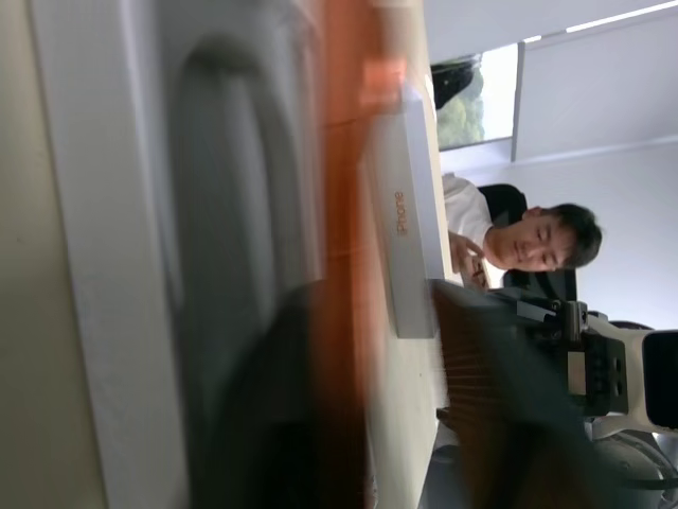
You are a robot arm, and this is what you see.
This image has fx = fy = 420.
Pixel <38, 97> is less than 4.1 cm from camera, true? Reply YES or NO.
NO
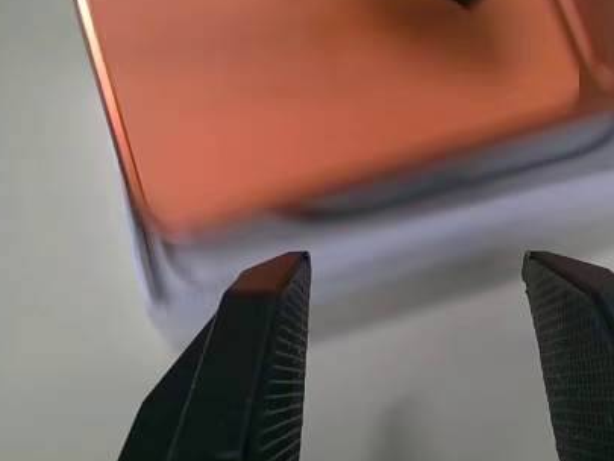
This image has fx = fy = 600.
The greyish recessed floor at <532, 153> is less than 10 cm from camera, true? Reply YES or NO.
NO
